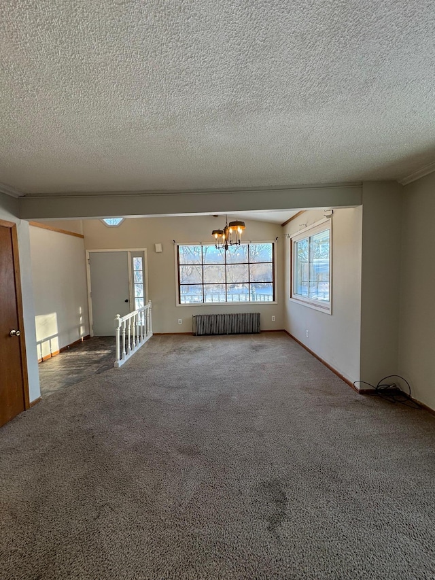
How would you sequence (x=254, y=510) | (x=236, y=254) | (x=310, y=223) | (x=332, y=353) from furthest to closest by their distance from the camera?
(x=236, y=254)
(x=310, y=223)
(x=332, y=353)
(x=254, y=510)

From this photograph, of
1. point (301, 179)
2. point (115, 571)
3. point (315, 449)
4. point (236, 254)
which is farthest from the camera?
point (236, 254)

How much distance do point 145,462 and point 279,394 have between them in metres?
1.73

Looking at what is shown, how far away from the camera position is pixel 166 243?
6.52 meters

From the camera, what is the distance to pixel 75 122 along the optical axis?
5.50 ft

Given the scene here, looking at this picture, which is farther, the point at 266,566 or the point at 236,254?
the point at 236,254

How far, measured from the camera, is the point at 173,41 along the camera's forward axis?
3.57 feet

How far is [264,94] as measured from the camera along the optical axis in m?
1.44

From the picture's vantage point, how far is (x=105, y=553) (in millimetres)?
1430

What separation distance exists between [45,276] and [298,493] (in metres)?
5.20

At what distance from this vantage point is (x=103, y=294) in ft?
21.7

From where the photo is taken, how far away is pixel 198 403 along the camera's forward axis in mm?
3084

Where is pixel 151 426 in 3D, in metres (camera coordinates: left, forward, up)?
(0.64, 2.63, -1.32)

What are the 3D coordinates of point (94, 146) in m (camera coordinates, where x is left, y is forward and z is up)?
(0.92, 2.03, 1.07)

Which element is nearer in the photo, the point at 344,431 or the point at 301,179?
the point at 344,431

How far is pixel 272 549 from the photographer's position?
143 cm

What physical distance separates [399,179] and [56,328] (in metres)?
5.97

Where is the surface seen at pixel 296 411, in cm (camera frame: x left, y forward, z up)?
(-83, 284, -127)

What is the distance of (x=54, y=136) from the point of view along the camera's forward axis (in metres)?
1.85

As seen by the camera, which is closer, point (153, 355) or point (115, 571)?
point (115, 571)

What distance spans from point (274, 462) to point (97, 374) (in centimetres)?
298

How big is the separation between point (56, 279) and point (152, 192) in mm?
3378

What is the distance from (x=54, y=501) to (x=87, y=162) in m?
2.53
